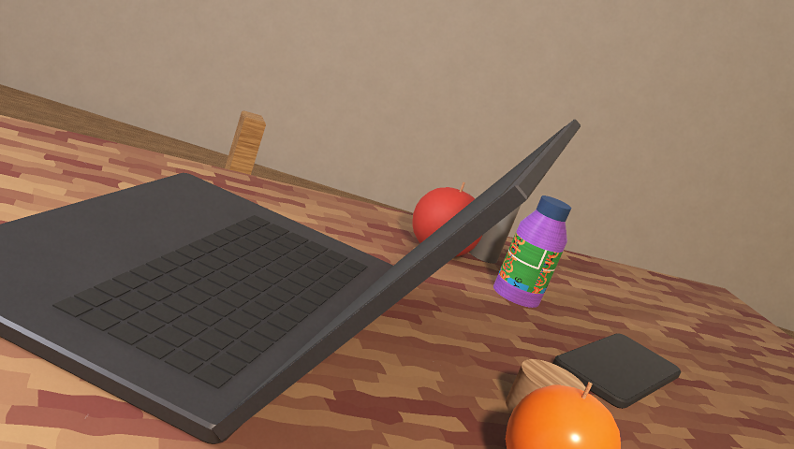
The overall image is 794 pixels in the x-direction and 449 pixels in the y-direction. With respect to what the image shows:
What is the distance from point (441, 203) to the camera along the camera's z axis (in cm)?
80.1

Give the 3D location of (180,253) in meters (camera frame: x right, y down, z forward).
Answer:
(-0.158, 0.021, 0.598)

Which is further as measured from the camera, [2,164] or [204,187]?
[204,187]

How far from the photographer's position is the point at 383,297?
0.379m

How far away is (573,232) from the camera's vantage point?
4.122 metres

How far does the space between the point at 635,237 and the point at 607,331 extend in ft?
11.510

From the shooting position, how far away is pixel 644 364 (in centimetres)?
72.5

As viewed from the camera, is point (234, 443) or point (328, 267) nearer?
point (234, 443)

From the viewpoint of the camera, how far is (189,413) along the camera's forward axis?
0.425m

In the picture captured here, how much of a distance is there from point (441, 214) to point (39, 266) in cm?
39.1

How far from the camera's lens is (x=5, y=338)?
1.466 ft

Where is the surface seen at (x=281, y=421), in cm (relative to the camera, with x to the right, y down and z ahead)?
(-6.6, 11.2, 46.8)

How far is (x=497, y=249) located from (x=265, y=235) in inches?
10.99

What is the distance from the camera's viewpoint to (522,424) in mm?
478

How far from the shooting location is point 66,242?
1.814 feet

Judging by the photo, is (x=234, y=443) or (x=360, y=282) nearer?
(x=234, y=443)

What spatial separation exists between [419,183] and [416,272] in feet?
11.838
